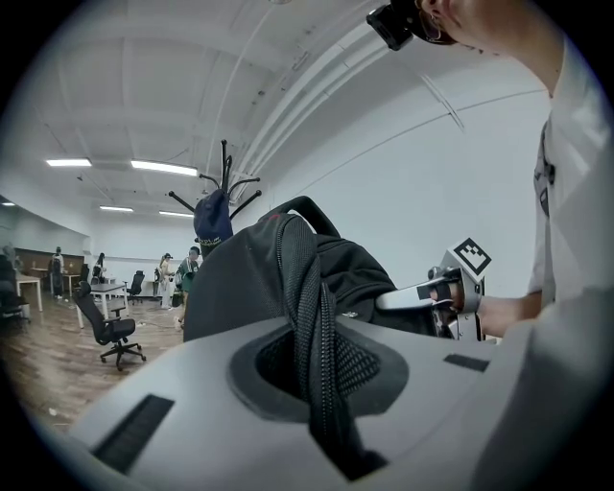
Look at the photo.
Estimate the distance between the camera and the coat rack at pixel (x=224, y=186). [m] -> Somewhere near 0.517 m.
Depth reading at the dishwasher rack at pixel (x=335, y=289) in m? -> I can't find the dishwasher rack in this picture.
